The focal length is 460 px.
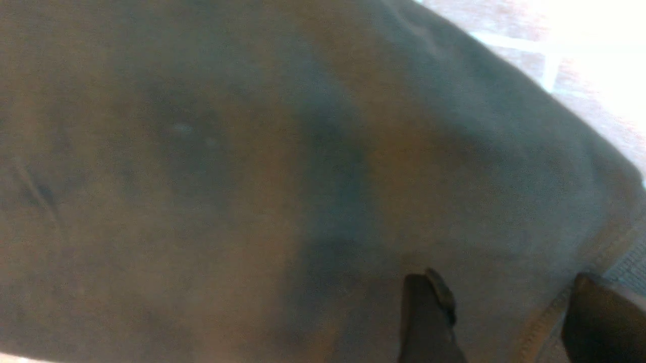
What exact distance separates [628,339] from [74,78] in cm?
17.6

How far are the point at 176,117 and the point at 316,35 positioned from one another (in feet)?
0.184

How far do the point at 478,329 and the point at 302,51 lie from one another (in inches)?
4.72

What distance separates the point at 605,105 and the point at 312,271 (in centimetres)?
12.0

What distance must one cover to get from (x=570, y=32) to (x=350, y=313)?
12.7 centimetres

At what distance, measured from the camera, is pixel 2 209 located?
167 millimetres

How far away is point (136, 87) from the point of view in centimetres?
15.9

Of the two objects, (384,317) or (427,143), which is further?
(384,317)

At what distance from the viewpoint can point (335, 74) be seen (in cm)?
15.3

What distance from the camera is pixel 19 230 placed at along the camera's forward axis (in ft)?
0.555

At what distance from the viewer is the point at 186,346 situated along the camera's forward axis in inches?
7.42

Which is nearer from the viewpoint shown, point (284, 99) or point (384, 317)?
point (284, 99)

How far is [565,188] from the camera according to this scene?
155 millimetres

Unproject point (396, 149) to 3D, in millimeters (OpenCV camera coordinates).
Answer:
(22, -14, 156)

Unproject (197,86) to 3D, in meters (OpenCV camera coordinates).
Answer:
(-0.046, -0.035, 0.156)

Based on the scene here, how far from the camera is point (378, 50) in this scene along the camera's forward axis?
0.488 ft

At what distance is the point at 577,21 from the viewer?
0.504 ft

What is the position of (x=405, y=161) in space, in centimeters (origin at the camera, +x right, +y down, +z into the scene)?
(2.5, -1.0, 15.8)

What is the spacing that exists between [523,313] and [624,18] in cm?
10.7

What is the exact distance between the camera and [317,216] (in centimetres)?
16.8
